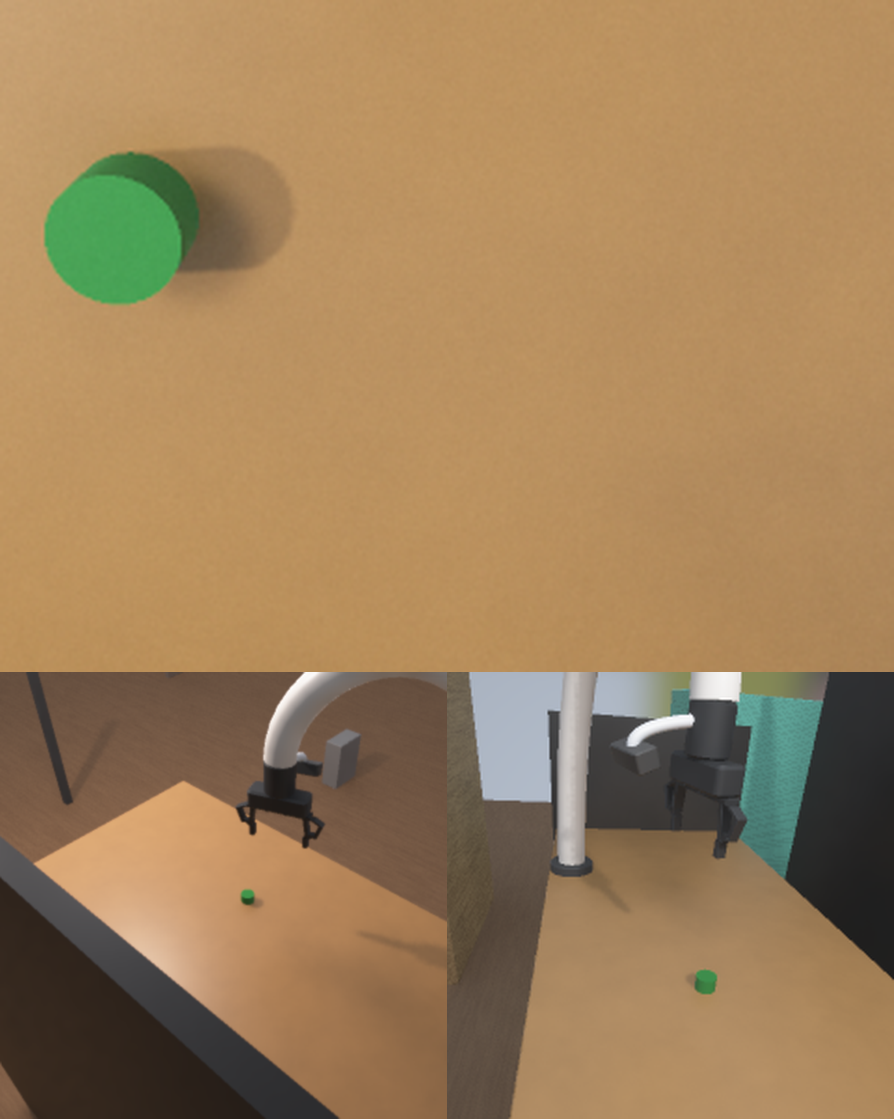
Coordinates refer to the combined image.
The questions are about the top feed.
Say the depth of the cylinder @ column 123, row 226. (in millimeters) Just the number.
269
What's the straight distance from pixel column 295, row 509 over to the cylinder @ column 123, row 226, in millimeters? Just the number.
86
Please determine how far apart pixel column 541, row 292 and pixel column 716, row 165 are. (in millimeters) Just the number.
50
I want to know how far pixel column 31, row 623 is from pixel column 394, row 382. (in millimeters) Just the number.
113
